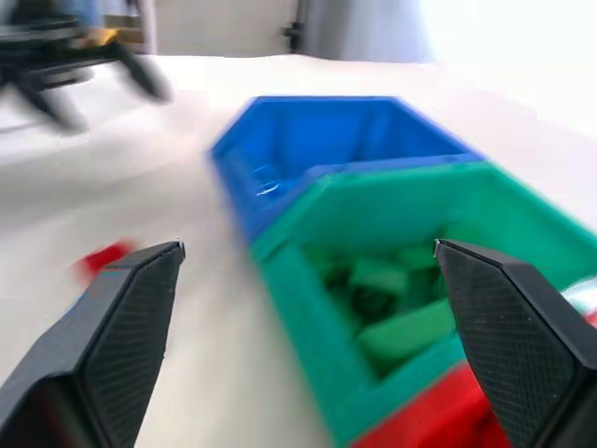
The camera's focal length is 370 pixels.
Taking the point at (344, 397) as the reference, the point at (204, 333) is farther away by 5.9 cm.
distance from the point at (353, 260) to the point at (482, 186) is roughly 11.4 cm
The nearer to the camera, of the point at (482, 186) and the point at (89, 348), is the point at (89, 348).
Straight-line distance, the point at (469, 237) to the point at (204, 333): 19.7 cm.
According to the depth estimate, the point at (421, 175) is 23.9 cm from the camera.
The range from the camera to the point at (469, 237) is 27.0 cm.
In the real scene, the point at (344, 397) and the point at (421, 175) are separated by 14.8 cm, point to point.
